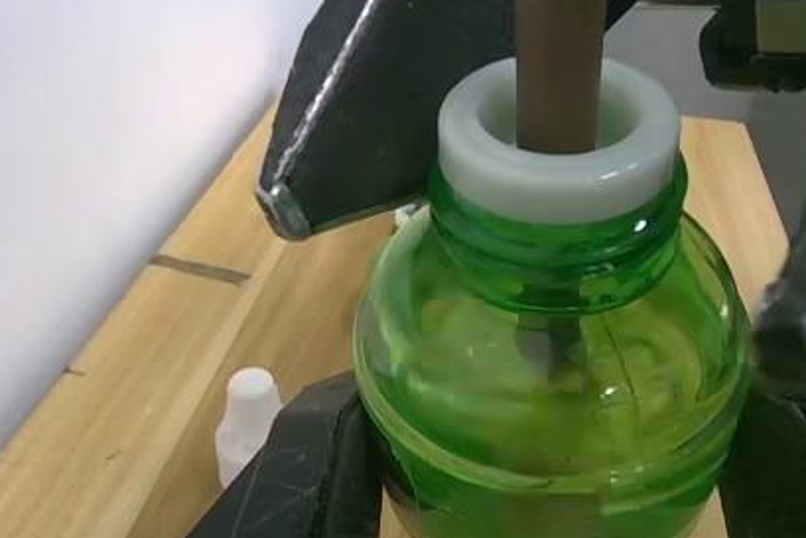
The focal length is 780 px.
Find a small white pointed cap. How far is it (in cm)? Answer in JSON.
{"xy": [251, 418], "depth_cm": 22.7}
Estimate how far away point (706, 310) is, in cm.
7.4
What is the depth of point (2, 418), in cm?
25.5
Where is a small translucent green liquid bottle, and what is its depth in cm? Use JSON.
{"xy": [542, 430], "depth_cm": 6.9}
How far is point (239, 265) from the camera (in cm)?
33.6
